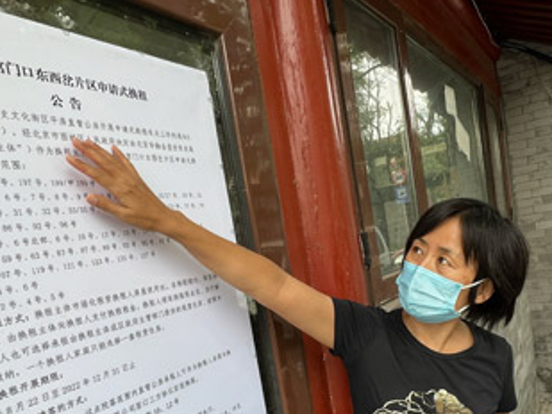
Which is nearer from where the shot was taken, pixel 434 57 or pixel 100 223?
pixel 100 223

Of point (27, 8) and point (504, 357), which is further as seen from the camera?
point (504, 357)

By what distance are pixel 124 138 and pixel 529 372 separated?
424cm

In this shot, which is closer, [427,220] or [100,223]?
[100,223]

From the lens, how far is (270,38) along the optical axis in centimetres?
151

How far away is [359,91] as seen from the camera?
7.66 feet

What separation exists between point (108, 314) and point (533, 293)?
4.82 meters

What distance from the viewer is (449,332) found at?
4.71 ft

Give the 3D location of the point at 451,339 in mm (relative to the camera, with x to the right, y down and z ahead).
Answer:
(491, 373, 1434)

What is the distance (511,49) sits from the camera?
472cm

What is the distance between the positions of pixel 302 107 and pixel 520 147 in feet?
13.7

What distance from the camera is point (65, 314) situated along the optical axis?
886 mm

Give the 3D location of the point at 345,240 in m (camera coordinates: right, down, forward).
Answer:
(0.20, 0.10, 1.53)

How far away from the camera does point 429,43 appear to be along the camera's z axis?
10.1ft

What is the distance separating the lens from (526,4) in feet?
11.2

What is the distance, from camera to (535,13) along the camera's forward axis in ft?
11.7

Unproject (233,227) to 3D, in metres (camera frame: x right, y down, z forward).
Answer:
(-0.09, 0.05, 1.28)

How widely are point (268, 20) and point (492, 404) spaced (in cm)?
118

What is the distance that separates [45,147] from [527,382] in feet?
13.8

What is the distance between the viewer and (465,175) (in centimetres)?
375

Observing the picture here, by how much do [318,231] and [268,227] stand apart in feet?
0.54

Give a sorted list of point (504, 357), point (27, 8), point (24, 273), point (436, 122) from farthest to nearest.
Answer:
point (436, 122) → point (504, 357) → point (27, 8) → point (24, 273)

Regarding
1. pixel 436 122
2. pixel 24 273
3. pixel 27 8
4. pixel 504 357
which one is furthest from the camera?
pixel 436 122
